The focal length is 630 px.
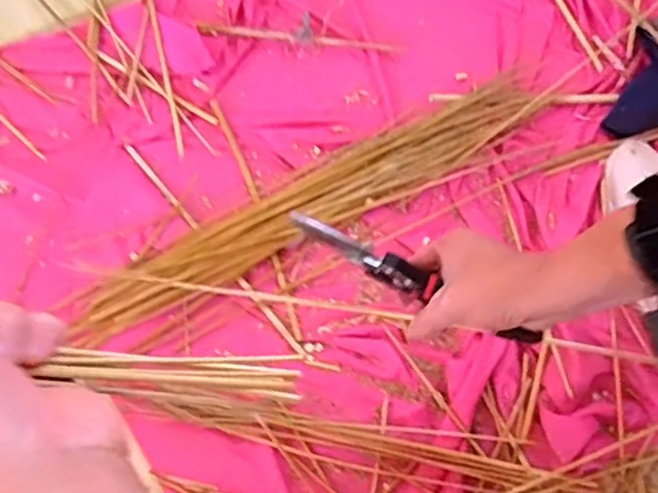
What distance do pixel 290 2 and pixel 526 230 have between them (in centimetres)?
44.6

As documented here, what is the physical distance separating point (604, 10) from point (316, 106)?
394 millimetres

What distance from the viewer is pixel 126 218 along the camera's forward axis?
777mm

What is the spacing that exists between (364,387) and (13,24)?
706 millimetres

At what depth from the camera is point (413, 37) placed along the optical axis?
846mm

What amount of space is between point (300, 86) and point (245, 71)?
3.03 inches

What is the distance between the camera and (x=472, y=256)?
17.20 inches

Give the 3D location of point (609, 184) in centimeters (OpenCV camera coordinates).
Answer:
(32.5, -7.2, 73.4)

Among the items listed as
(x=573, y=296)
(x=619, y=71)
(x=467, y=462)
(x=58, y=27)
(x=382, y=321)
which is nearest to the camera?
(x=573, y=296)

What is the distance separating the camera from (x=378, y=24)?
0.855 metres

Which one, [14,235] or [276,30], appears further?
[276,30]

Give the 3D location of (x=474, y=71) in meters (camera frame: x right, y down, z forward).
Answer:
(0.189, -0.228, 0.823)

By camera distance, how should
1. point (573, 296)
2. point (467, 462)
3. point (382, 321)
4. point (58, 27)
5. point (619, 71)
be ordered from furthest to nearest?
point (58, 27) > point (619, 71) > point (382, 321) > point (467, 462) > point (573, 296)

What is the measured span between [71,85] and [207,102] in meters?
0.188

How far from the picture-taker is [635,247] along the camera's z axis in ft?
1.197

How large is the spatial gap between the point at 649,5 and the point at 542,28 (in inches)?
5.38

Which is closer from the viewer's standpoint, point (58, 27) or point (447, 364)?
point (447, 364)

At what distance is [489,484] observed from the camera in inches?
25.24

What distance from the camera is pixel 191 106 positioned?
0.825 m

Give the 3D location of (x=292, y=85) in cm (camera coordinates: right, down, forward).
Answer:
(-4.9, -21.4, 84.0)

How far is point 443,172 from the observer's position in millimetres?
758

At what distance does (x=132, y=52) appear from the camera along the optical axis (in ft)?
2.782

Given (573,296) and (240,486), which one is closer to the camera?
(573,296)
